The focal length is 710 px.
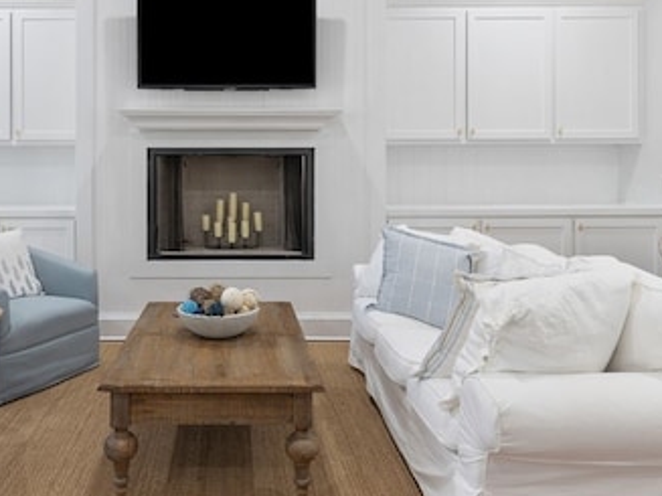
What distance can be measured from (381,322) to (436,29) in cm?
259

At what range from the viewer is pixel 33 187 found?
507 centimetres

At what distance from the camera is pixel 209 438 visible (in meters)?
3.04

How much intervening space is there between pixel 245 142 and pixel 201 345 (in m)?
2.07

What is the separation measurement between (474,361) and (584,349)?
30 centimetres

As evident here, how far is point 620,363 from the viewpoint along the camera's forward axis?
2.31 meters

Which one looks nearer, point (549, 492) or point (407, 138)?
point (549, 492)

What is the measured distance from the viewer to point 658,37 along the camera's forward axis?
5.09m

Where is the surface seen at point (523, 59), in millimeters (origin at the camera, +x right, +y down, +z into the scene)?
(1321, -1326, 5152)

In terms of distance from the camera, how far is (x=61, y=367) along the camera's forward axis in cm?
364

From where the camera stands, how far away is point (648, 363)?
7.42 feet

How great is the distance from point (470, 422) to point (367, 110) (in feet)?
9.82

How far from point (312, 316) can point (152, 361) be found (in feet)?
7.40

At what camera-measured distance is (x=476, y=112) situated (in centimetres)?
515

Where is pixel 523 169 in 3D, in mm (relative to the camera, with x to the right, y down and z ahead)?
(1391, -598, 5521)

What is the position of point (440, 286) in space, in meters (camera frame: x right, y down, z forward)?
(0.46, 0.16, 3.24)

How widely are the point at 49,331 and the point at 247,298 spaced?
118 cm

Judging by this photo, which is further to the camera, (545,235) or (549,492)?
(545,235)

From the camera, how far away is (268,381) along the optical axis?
247cm

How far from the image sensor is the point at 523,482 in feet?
6.76

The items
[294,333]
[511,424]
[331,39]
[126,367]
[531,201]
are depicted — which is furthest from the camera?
[531,201]

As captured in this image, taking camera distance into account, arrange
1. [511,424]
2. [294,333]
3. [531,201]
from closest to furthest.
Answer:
1. [511,424]
2. [294,333]
3. [531,201]

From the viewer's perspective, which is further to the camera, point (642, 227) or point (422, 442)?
point (642, 227)
